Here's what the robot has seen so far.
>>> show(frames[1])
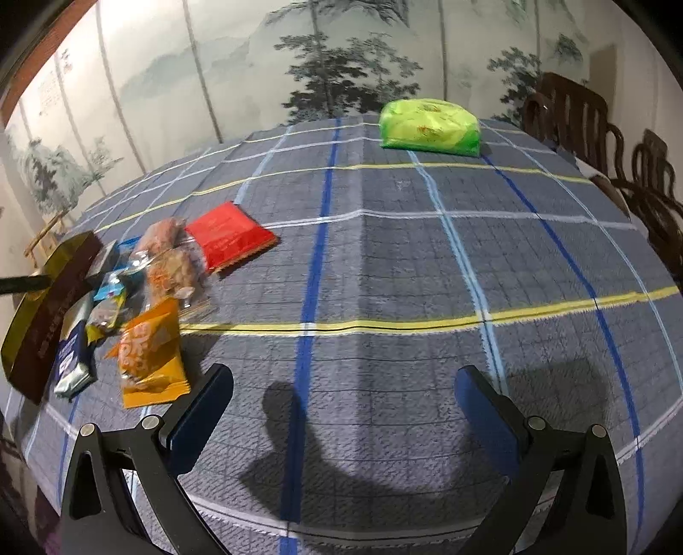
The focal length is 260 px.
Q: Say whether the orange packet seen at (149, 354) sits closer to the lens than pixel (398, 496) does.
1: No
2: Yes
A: 1: No
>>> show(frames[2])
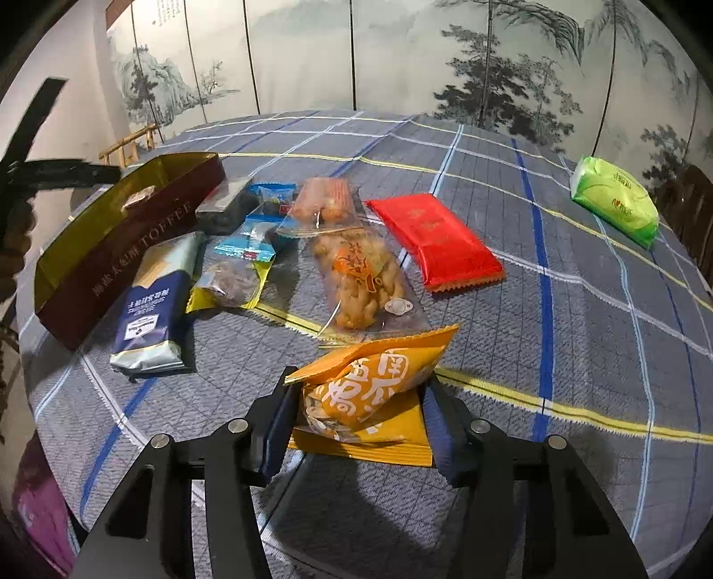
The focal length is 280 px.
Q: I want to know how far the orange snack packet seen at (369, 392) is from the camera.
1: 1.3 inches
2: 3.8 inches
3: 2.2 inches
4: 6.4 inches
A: 2: 3.8 inches
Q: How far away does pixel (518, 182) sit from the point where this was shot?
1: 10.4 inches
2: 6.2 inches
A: 1: 10.4 inches
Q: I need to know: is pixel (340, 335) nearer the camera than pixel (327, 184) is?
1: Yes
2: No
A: 1: Yes
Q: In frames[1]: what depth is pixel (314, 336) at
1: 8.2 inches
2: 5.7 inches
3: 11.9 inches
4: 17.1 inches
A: 2: 5.7 inches
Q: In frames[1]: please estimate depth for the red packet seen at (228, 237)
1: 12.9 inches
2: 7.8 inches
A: 2: 7.8 inches
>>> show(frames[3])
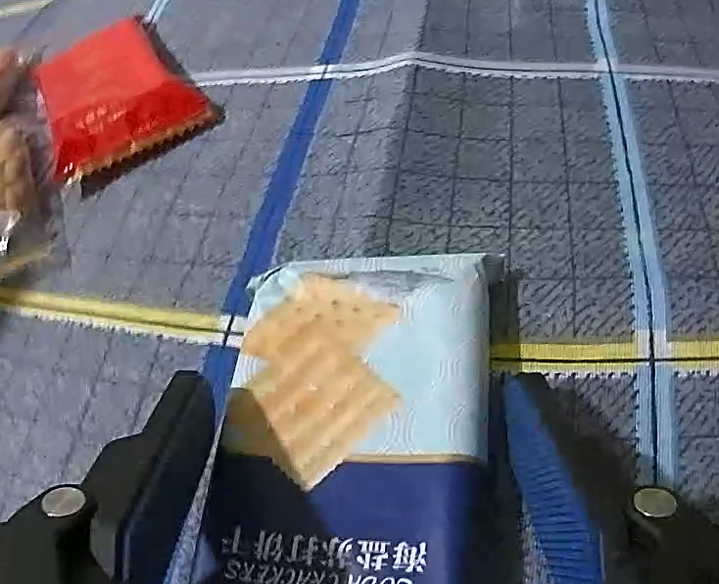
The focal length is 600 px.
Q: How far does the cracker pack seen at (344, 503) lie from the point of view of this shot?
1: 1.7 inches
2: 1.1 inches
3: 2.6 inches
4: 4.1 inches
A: 4: 4.1 inches
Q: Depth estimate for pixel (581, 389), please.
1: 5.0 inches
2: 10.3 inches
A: 1: 5.0 inches
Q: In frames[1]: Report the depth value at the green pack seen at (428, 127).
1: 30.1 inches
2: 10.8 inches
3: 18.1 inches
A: 2: 10.8 inches
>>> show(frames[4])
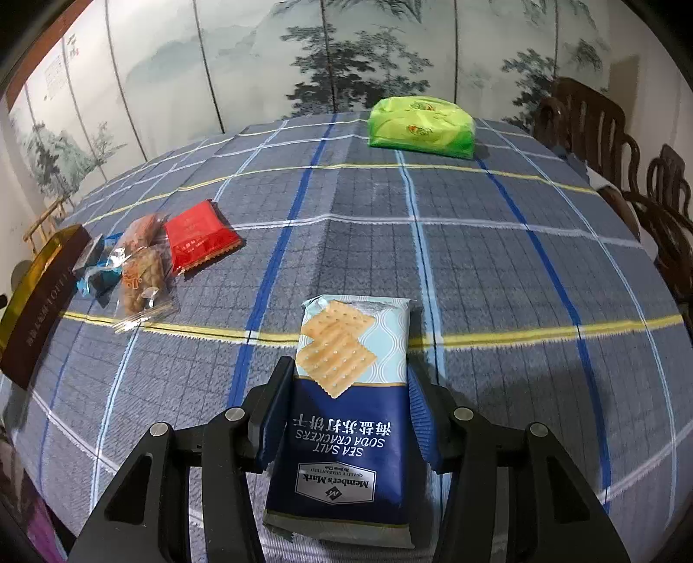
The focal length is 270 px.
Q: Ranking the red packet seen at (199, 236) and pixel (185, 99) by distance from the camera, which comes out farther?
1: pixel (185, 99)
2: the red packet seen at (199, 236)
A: 1: pixel (185, 99)
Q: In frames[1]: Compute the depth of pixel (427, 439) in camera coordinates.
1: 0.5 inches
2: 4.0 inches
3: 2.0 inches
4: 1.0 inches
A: 2: 4.0 inches
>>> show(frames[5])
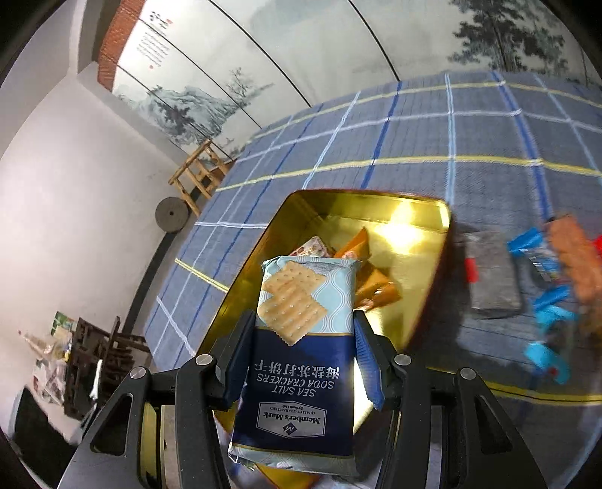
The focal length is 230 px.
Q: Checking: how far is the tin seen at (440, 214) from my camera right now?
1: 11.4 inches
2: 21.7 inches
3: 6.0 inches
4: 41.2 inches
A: 3: 6.0 inches
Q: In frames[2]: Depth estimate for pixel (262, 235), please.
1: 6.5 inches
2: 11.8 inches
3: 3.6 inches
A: 1: 6.5 inches
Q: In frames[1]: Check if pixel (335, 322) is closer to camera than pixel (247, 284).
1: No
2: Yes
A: 2: Yes
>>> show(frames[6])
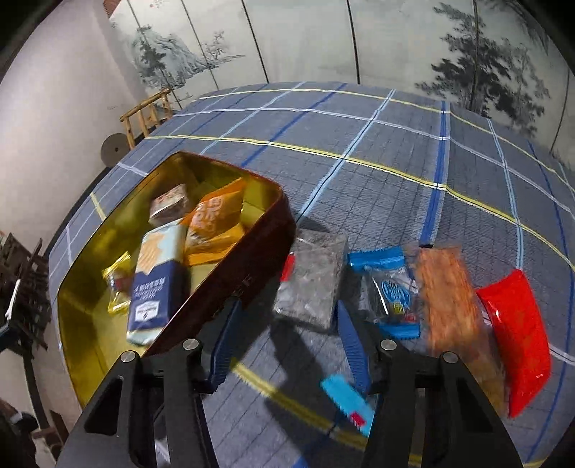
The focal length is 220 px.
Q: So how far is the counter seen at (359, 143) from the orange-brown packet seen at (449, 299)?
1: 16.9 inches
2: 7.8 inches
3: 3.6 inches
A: 2: 7.8 inches
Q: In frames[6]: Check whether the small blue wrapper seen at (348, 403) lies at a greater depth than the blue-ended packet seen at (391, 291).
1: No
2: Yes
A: 1: No
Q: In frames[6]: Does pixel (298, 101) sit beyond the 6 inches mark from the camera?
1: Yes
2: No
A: 1: Yes
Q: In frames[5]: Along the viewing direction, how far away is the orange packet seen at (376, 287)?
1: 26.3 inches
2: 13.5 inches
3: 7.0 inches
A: 3: 7.0 inches
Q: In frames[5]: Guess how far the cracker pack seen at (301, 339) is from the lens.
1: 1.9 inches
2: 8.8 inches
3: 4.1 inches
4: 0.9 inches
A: 3: 4.1 inches
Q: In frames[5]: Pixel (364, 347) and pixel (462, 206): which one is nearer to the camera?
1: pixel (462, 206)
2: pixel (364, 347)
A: 2: pixel (364, 347)
